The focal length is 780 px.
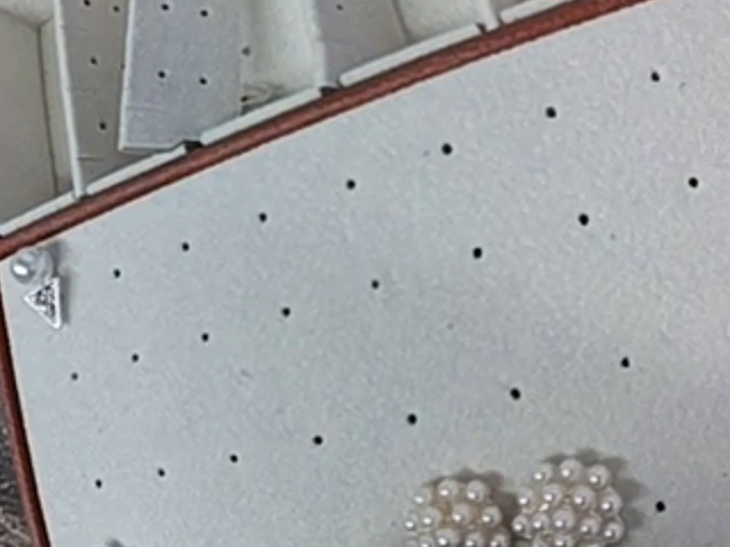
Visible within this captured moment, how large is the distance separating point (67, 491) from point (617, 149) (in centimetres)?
10.4

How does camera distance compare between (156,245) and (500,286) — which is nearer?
(500,286)

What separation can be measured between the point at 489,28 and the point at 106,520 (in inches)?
3.88

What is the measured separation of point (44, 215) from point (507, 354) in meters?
0.086

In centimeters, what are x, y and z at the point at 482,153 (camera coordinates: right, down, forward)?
(1.5, -1.5, 10.0)

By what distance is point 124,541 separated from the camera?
121mm

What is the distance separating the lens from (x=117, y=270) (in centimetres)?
12.4

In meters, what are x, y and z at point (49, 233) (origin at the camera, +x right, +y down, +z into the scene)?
(-0.056, -0.007, 0.131)

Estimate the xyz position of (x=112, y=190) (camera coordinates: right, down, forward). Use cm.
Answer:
(-4.2, -1.4, 12.5)

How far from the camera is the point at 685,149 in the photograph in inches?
3.51

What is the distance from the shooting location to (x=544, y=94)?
3.80 inches

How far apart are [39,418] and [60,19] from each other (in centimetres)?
7.3

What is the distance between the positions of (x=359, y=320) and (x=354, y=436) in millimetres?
16

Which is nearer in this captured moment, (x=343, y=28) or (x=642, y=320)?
(x=642, y=320)

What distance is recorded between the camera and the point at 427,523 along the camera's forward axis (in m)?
0.095

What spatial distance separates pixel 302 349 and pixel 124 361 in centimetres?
3.3

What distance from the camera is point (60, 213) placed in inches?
5.10

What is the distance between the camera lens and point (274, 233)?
0.111 m

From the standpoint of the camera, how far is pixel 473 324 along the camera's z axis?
9.9 centimetres

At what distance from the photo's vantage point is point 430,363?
101mm
